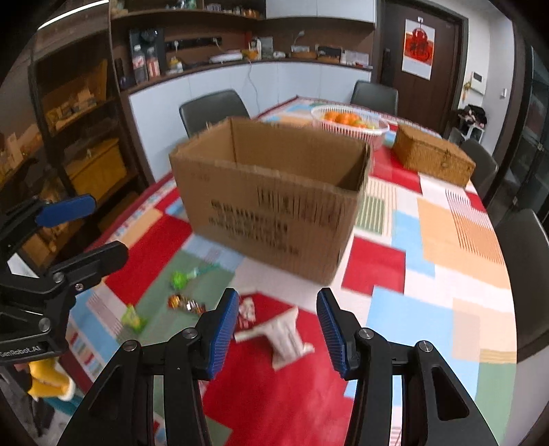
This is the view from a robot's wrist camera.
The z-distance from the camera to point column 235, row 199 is 22.5 cm.
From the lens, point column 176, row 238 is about 33.8 cm away.
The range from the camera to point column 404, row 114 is 178.8 cm.
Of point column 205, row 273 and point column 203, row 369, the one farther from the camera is point column 205, row 273.
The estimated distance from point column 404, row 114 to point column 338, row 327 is 262.7 cm.
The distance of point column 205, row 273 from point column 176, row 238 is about 9.8 cm.
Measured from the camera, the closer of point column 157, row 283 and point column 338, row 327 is point column 338, row 327.
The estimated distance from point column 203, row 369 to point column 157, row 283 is 26.8 cm.
